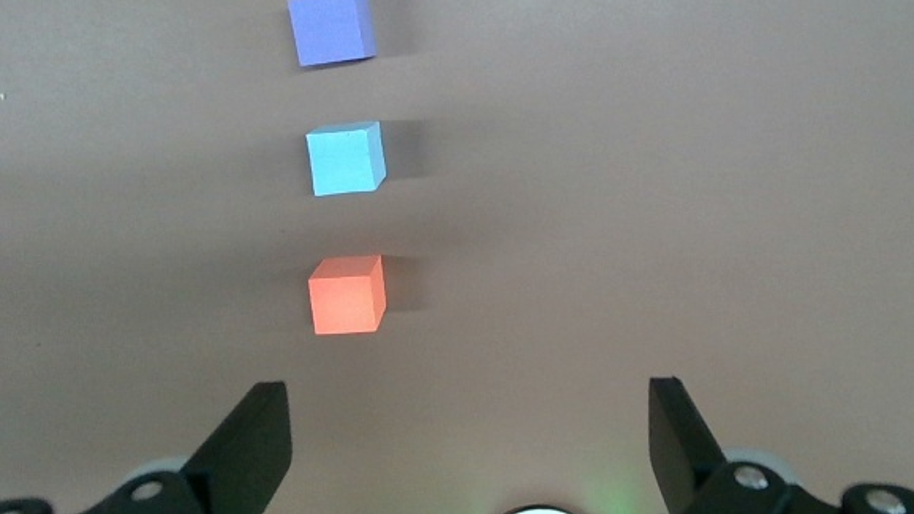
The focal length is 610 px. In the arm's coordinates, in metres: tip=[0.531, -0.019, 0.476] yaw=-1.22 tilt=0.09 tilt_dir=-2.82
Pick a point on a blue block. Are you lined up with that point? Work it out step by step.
Blue block: pixel (345, 152)
Where the gripper would land: (495, 128)
Offset right in the image: about -0.139 m
Offset up in the image: about -0.010 m
Image right, in the arm's axes = (cos(yaw), sin(yaw)) = (cos(-1.22), sin(-1.22)) = (0.344, -0.939)
Image up, in the arm's axes = (-sin(yaw), cos(yaw)) = (0.939, 0.344)
Move = offset right * image right + offset up * image up = -0.139 * (0.344, -0.939) + (-0.010) * (0.939, 0.344) = (-0.057, 0.127) m
Goal = tip + move = (0.531, -0.019) + (-0.057, 0.127) = (0.474, 0.108) m
Distance to move = sqrt((-0.057)^2 + 0.127^2) = 0.139 m
Lined up (within 0.02 m)? 0.139 >= 0.02, so no
